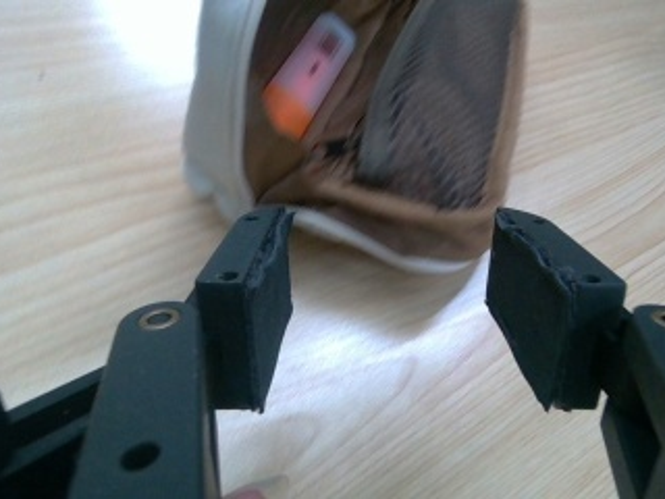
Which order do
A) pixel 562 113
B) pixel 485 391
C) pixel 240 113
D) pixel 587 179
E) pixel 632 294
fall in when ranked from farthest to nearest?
pixel 562 113 → pixel 587 179 → pixel 632 294 → pixel 485 391 → pixel 240 113

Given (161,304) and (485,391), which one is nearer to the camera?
(161,304)

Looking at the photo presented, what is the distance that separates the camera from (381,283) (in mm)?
178

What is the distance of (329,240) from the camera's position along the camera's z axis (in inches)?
7.41

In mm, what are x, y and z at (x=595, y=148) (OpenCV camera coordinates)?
(150, -58, 247)

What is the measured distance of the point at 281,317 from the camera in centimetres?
10.0

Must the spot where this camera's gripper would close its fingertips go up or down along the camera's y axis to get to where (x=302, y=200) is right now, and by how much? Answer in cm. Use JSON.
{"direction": "up", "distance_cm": 1.9}

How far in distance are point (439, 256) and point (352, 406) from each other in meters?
0.059

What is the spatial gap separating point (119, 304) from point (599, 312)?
149 mm

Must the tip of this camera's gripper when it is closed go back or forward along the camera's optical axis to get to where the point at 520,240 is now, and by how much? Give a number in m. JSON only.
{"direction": "back", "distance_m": 0.019}

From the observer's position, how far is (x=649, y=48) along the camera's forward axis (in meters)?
0.334

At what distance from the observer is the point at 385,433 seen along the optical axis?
14.4cm

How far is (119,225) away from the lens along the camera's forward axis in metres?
0.181

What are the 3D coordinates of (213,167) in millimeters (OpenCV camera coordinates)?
(-40, -28, 155)

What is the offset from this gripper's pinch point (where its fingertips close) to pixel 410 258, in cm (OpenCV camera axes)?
(1.0, 0.1, 4.7)

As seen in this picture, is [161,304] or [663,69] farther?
[663,69]

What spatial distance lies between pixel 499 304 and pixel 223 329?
0.062 meters

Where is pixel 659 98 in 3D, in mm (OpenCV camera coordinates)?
(222, -102, 290)

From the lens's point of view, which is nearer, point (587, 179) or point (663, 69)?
point (587, 179)

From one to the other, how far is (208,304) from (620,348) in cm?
7.0

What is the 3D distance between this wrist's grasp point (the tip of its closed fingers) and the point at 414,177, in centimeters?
4.8

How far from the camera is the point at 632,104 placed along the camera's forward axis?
28.1 cm

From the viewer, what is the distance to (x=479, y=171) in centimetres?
15.7

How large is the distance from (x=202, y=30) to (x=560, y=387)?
0.390 feet

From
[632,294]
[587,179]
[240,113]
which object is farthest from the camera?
[587,179]

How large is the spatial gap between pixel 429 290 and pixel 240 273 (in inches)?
4.46

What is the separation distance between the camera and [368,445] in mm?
142
